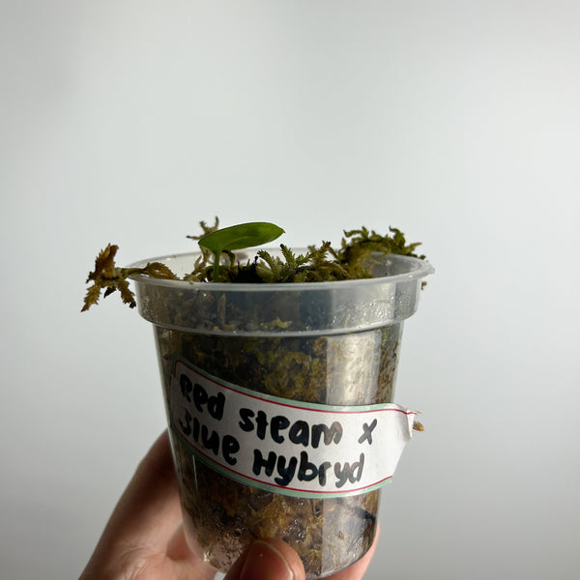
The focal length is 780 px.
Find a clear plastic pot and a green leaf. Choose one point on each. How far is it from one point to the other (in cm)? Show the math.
Clear plastic pot: at (277, 367), depth ≈ 18.5 cm
Green leaf: at (241, 237), depth ≈ 19.2 cm
Offset across the image ≈ 3.3 cm
Depth offset = 19.2 − 18.5 = 0.7 cm
Straight-line distance = √(offset across the image² + depth offset²) = √(3.3² + 0.7²) = 3.4 cm
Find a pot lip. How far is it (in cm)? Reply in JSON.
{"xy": [328, 285], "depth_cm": 18.1}
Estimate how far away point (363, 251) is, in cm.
23.0
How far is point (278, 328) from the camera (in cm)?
18.2
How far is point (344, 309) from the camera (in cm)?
18.6
